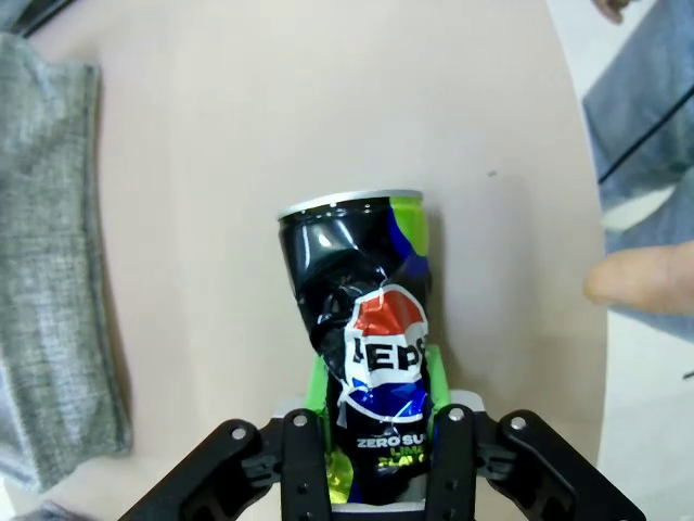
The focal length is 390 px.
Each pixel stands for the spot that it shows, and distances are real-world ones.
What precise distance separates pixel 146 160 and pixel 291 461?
18.5 centimetres

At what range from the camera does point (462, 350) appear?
0.161m

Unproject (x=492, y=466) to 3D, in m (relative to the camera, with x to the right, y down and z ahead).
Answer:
(0.041, 0.054, 0.095)

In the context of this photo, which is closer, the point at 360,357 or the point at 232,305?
the point at 360,357

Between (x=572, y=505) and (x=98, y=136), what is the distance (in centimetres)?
29.2

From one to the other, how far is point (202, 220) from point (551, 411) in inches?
7.41

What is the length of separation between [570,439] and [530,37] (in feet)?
0.597

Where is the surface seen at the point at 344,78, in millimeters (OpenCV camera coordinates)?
(0, -88, 170)

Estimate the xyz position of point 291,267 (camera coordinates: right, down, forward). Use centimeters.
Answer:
(-1.6, -0.1, 12.2)

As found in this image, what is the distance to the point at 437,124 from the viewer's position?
0.525 feet

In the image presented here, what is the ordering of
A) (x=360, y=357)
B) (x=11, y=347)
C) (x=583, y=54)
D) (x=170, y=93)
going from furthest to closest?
1. (x=583, y=54)
2. (x=170, y=93)
3. (x=11, y=347)
4. (x=360, y=357)

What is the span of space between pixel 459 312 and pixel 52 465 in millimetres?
224

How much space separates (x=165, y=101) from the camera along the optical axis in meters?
0.198

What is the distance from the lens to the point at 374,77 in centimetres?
16.6

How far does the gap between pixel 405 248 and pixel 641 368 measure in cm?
116.0

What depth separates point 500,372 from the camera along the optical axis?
0.157 meters

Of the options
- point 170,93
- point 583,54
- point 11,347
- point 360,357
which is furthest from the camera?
point 583,54

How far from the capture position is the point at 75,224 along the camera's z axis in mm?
197

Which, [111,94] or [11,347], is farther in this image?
[111,94]

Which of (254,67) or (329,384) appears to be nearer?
(329,384)

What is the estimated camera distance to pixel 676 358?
0.861 metres

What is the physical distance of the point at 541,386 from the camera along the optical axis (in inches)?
5.97

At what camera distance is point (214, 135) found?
0.621ft
